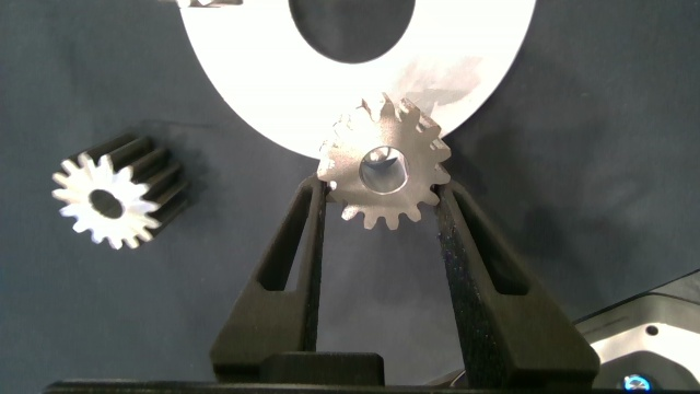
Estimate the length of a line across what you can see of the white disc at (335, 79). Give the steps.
Actual span ≈ 12.3 cm
Endpoints: (210, 79), (501, 79)
Span in the image = 501 - 210 = 291 px
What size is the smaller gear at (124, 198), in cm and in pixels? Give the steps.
Actual span ≈ 4.9 cm
Endpoints: (102, 145), (142, 242)
Span in the image = √((142 - 102)² + (242 - 145)²) = 105 px
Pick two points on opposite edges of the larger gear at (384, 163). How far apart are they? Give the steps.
Actual span ≈ 3.7 cm
Endpoints: (345, 201), (431, 120)
Span in the image = √((431 - 345)² + (201 - 120)²) = 118 px
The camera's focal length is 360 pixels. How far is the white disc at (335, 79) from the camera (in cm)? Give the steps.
Distance = focal length × actual span / span in the image = 360 × 12.3 / 291 = 15.2 cm
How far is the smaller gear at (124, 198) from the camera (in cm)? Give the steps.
Distance = focal length × actual span / span in the image = 360 × 4.9 / 105 = 16.8 cm
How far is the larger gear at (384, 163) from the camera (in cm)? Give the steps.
Distance = focal length × actual span / span in the image = 360 × 3.7 / 118 = 11.3 cm
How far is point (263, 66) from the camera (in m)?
0.150
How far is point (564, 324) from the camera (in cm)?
7.0
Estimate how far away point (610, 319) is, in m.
0.265
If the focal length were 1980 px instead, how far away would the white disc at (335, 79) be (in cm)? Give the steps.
Distance = focal length × actual span / span in the image = 1980 × 12.3 / 291 = 83.7 cm
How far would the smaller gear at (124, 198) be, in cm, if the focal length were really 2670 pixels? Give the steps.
Distance = focal length × actual span / span in the image = 2670 × 4.9 / 105 = 124.6 cm
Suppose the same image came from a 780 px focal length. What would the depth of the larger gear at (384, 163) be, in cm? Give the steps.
Distance = focal length × actual span / span in the image = 780 × 3.7 / 118 = 24.5 cm
